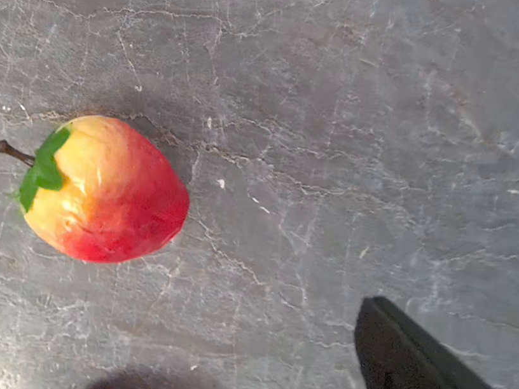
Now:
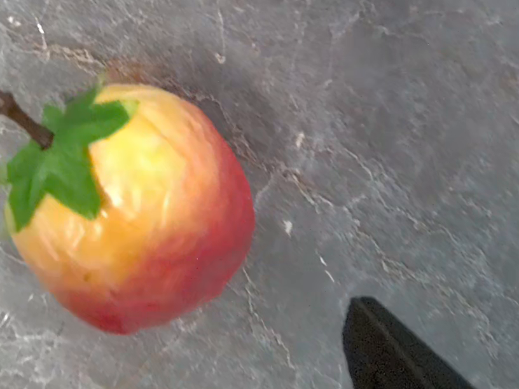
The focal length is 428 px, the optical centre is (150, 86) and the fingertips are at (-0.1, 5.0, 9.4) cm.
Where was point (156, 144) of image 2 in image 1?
[86, 141]
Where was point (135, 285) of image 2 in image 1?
[96, 221]
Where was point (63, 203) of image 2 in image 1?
[45, 188]
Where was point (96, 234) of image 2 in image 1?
[66, 198]
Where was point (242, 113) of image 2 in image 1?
[164, 118]
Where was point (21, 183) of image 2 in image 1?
[25, 190]
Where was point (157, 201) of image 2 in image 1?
[93, 170]
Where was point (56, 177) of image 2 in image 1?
[40, 177]
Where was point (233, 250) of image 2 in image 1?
[164, 196]
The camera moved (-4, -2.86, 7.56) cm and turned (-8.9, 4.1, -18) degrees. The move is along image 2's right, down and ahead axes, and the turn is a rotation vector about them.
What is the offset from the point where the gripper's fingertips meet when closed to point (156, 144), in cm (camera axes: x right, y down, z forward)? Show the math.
Same point in image 1: (86, 141)
Lens distortion: small
With the camera's turn undone = (86, 141) rotated by (8.9, -4.1, 18) degrees = (51, 48)
Shift in x = 51 - 156 = -105 px
Pixels from centre = 51 - 150 = -99 px
Depth = (focal length × move right - pixels from centre × move ahead) / shift = (428 × (-4) - (-99) × 7.56) / (-105) = (-1712 - (-748.44)) / (-105) = -963.56 / (-105) = 9.2 cm
Right of the camera = (x - centre x) × depth / focal length = (156 - 150) × 9.2 / 428 = 0.1 cm
Down from the camera = (y - centre y) × depth / focal length = (144 - 86) × 9.2 / 428 = 1.2 cm
From the fingertips = (right, down, depth) - fingertips = (0.1, 1.2, 9.2) - (-0.1, 5.0, 9.4) = (0.2, -3.8, -0.2) cm
Between the fingers? no
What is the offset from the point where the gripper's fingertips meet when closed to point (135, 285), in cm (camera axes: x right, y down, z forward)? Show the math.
Same point in image 1: (96, 221)
Lens distortion: small
With the camera's turn undone = (96, 221) rotated by (8.9, -4.1, 18) degrees = (39, 126)
Shift in y = 126 - 285 = -159 px
Pixels from centre = 126 - 86 = 40 px
Depth = (focal length × move down - pixels from centre × move ahead) / shift = (428 × (-2.86) - 40 × 7.56) / (-159) = (-1224.08 - 302.4) / (-159) = -1526.48 / (-159) = 9.6 cm
Right of the camera ≈ -0.3 cm
Down from the camera ≈ 4.2 cm
From the fingertips = (right, down, depth) - fingertips = (-0.3, 4.2, 9.6) - (-0.1, 5.0, 9.4) = (-0.2, -0.8, 0.2) cm
Between the fingers? maybe
